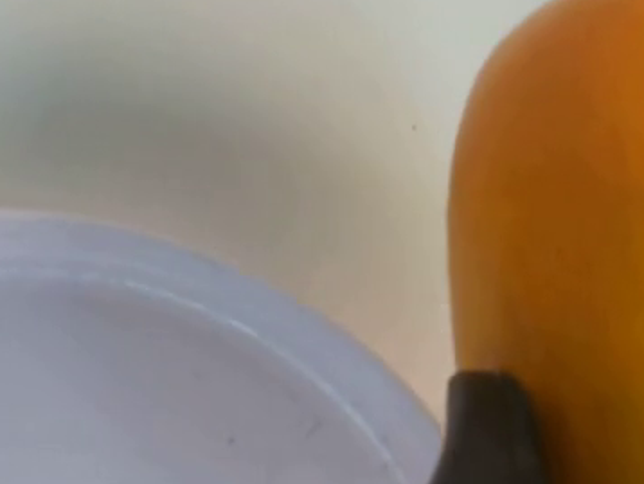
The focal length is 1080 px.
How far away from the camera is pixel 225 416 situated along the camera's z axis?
8.09 inches

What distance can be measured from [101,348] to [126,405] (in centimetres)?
1.2

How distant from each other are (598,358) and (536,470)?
1.5 centimetres

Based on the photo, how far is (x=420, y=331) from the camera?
0.207 meters

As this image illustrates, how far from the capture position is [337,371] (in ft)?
0.667

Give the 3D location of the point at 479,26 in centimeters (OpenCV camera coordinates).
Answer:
(3.0, -4.1, 20.4)

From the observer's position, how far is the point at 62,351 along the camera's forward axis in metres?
0.207

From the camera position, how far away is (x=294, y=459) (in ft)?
0.674

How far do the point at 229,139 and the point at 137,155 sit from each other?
0.057 feet

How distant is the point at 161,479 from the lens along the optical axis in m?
0.207

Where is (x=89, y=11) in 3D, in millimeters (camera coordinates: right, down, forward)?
(-43, -43, 206)

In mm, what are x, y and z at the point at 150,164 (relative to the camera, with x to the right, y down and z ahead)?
(-32, -15, 207)

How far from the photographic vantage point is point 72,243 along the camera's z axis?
202 mm

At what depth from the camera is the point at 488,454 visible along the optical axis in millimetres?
95

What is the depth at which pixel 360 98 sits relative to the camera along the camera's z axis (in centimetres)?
20.6

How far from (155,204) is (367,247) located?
4.1 centimetres
